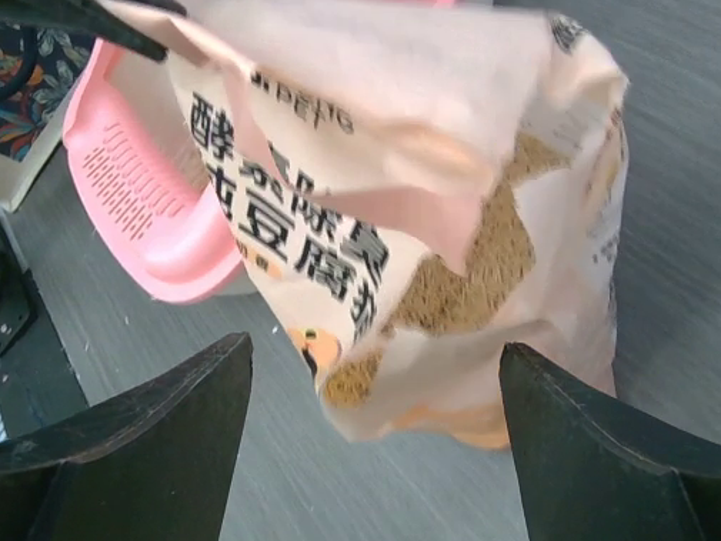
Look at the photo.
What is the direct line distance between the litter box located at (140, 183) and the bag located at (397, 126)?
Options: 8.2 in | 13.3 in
13.3 in
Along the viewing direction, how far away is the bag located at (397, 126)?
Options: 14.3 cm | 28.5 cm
14.3 cm
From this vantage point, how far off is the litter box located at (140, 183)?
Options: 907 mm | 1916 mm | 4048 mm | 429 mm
429 mm
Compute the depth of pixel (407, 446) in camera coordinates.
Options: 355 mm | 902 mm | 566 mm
355 mm
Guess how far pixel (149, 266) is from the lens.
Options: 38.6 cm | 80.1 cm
38.6 cm
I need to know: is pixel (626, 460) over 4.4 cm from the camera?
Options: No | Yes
Yes
